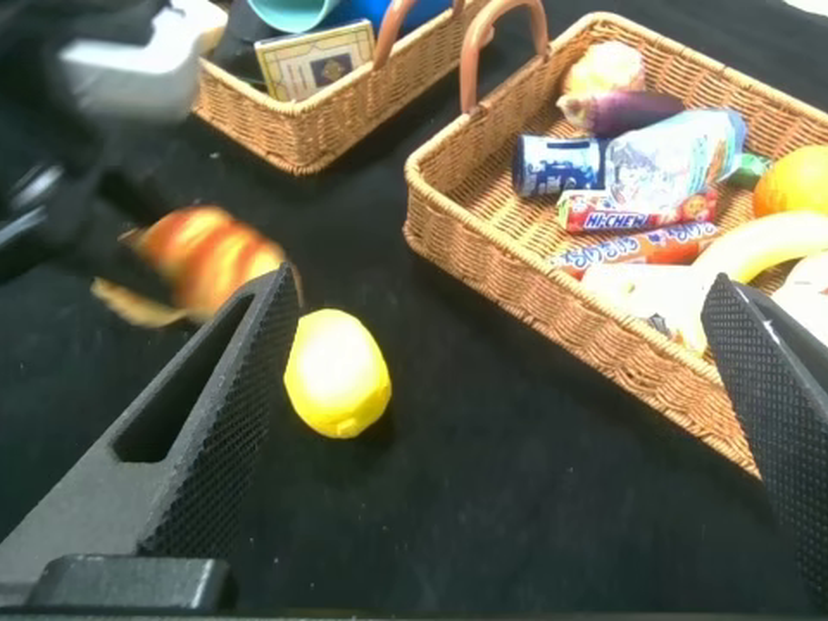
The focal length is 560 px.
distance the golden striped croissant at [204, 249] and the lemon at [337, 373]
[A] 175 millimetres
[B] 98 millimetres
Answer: B
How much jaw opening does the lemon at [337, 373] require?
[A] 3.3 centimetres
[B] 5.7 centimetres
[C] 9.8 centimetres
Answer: B
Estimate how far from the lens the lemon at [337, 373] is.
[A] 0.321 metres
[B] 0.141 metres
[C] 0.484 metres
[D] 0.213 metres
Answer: A
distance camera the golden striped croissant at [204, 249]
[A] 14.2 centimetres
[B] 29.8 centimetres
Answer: B
